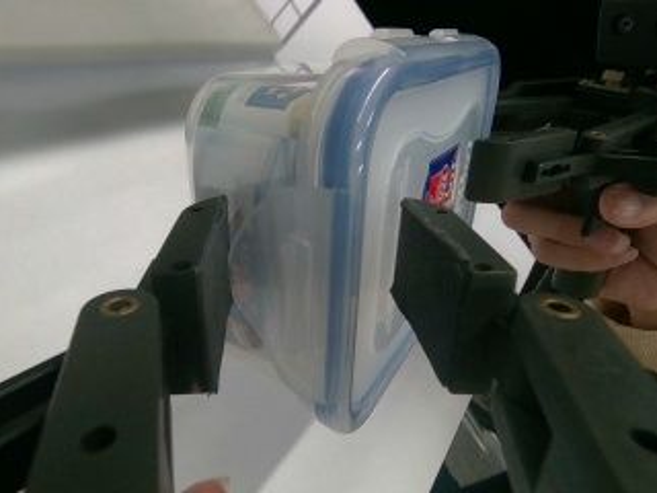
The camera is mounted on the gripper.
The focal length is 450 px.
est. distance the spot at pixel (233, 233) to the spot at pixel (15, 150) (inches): 5
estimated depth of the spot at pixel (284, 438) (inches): 8
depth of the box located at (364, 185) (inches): 4
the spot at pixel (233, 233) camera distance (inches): 5
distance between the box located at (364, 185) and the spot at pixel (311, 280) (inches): 1
